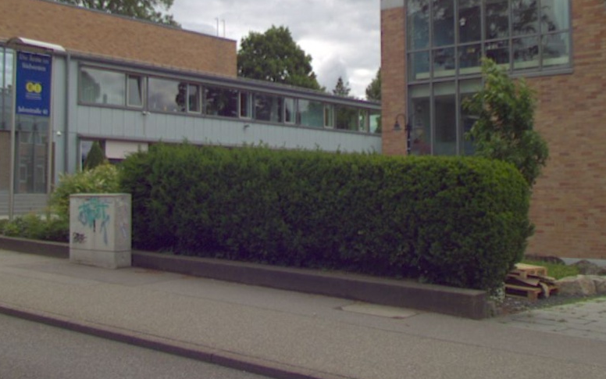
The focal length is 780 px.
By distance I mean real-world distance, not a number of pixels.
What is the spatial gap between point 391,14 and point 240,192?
1194 centimetres

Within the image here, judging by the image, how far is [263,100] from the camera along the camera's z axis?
1715 inches

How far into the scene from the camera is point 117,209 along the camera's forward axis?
11378 mm

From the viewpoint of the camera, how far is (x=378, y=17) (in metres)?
21.3

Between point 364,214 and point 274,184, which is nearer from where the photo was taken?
point 364,214

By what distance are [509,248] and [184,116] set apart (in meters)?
29.4

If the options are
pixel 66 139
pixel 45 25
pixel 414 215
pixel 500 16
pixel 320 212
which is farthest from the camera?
pixel 45 25

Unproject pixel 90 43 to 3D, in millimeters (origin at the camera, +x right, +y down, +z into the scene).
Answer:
(-10761, -7158, 38408)

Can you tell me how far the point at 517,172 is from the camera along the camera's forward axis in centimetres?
899

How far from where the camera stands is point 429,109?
20.4m

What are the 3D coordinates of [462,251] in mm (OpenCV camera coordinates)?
(1772, 663, 8956)

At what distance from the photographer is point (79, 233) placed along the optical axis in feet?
38.5

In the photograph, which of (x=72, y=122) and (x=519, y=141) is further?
(x=72, y=122)

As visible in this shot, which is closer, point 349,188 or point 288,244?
point 349,188

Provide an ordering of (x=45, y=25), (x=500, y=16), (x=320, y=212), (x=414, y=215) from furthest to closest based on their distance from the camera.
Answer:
(x=45, y=25)
(x=500, y=16)
(x=320, y=212)
(x=414, y=215)

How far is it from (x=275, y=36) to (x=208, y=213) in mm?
54276

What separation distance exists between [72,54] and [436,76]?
56.3 ft

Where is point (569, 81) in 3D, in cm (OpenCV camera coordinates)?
(608, -242, 1831)

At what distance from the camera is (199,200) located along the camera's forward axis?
11.1 metres

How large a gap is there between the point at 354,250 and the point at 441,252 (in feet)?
4.18

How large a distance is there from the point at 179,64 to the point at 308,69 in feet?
75.1

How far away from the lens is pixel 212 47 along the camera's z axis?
45636mm

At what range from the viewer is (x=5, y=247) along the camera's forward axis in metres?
13.6
